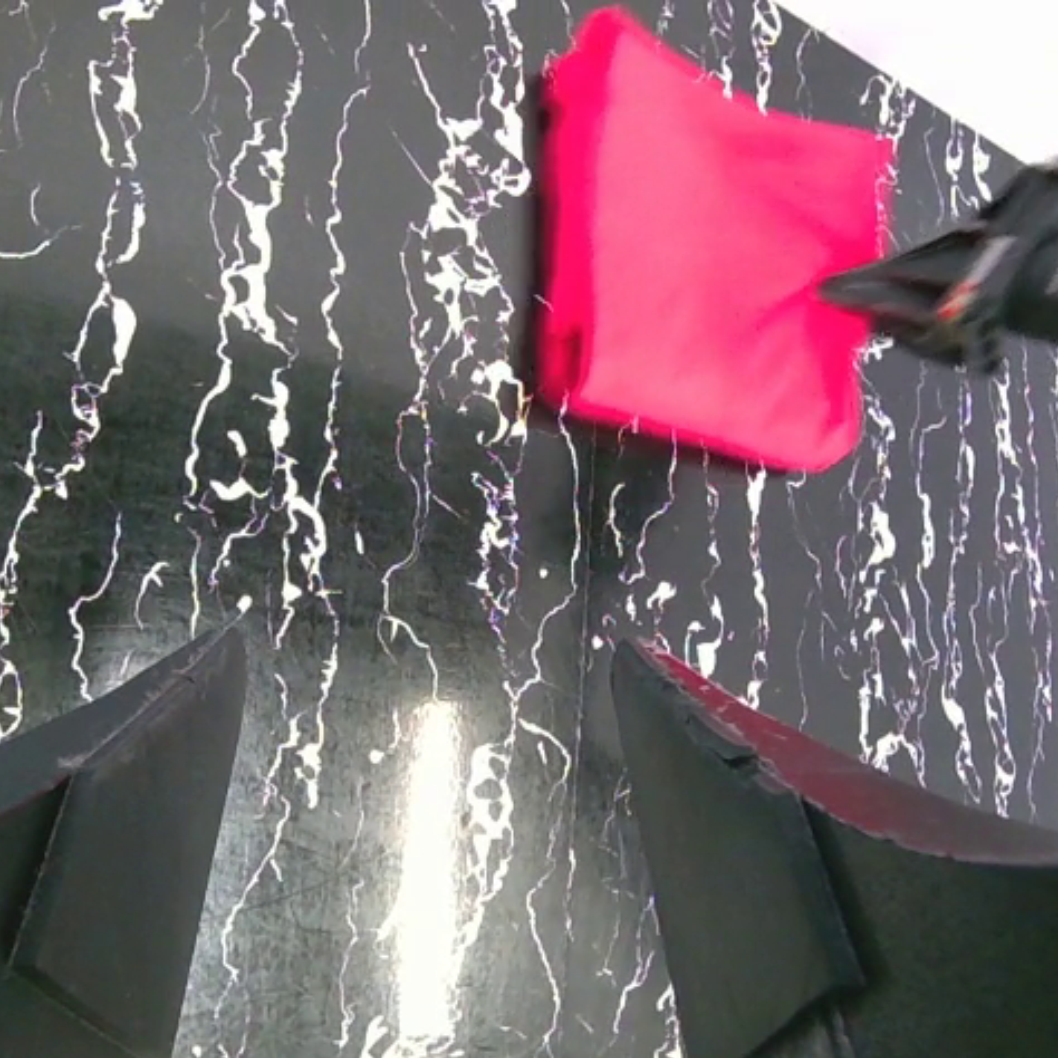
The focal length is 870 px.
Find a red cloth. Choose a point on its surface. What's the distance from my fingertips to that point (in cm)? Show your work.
Where the fingertips would meet: pixel (429, 657), depth: about 14.9 cm
Red cloth: pixel (697, 210), depth: about 48.2 cm
Ahead = object depth - fingertip depth = 48.2 - 14.9 = 33.3 cm
Right of the fingertips: about 14.5 cm
Down from the fingertips: about -20.5 cm
Distance = sqrt(ahead^2 + right^2 + down^2) = sqrt(33.3^2 + 14.5^2 + (-20.5)^2) = 41.7 cm
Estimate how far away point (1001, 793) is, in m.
0.62
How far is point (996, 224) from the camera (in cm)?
44.2
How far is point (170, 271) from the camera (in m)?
0.36
